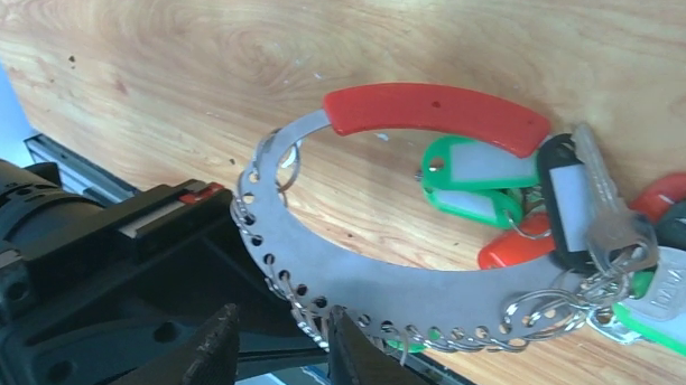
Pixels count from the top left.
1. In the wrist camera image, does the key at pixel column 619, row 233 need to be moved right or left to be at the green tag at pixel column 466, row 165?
left
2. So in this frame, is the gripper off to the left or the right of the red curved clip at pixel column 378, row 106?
left
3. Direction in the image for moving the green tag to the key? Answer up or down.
down
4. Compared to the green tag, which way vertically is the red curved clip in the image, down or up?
up
